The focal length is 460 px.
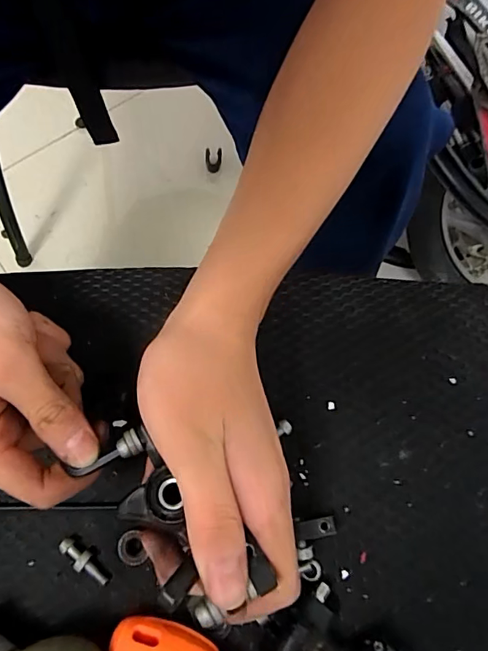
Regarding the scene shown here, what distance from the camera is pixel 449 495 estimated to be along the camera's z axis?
0.28m

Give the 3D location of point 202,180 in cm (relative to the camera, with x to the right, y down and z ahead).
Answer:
(-8.4, -29.0, 91.6)

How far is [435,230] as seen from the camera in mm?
741

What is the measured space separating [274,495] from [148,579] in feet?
0.41

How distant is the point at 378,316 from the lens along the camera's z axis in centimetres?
31.6

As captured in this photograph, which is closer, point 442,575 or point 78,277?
point 442,575

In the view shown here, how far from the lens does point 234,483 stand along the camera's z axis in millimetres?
182

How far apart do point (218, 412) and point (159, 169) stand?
2.705 feet

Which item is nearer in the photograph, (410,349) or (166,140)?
(410,349)

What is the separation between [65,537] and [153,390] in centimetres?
13.9

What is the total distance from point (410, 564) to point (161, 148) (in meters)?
0.85

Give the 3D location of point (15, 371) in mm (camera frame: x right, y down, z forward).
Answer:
(-97, 19, 186)

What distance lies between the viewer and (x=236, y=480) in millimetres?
182

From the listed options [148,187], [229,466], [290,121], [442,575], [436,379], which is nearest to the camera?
[229,466]

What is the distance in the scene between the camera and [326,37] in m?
0.24

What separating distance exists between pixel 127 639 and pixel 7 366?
0.15 m

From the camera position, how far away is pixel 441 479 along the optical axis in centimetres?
28.1

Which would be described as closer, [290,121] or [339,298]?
[290,121]

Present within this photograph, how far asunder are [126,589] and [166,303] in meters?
0.17

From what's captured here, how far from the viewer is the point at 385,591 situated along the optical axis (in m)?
0.26

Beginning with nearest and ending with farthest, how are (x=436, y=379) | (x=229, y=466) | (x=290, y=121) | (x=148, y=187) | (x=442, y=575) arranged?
(x=229, y=466) < (x=290, y=121) < (x=442, y=575) < (x=436, y=379) < (x=148, y=187)

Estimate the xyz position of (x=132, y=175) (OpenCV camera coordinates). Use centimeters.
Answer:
(-22.5, -30.0, 90.3)

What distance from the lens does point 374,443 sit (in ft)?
0.93
